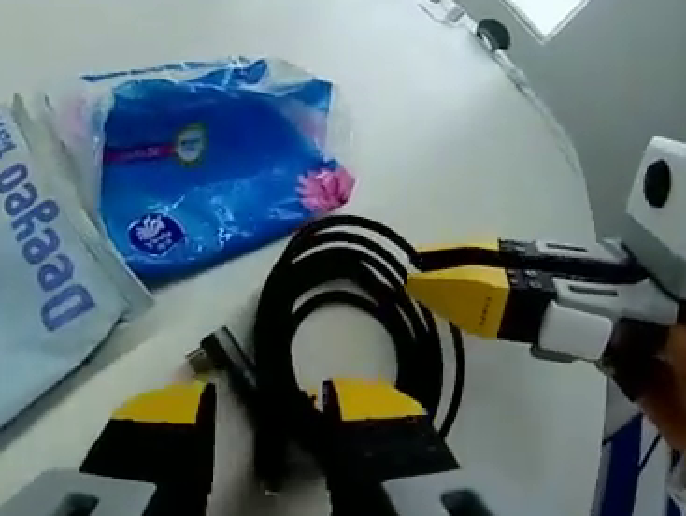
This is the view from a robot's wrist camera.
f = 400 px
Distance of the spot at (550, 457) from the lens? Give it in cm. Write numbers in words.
twenty-five centimetres
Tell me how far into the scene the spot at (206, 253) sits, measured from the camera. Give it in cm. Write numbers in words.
fourteen centimetres
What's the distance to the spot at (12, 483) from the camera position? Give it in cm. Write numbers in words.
seven centimetres
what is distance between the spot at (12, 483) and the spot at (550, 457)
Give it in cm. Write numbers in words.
thirty-three centimetres
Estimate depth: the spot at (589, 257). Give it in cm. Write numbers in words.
eighteen centimetres
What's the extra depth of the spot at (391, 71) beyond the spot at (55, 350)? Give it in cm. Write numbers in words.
twenty-eight centimetres
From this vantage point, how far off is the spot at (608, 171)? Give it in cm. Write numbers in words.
one hundred sixty centimetres
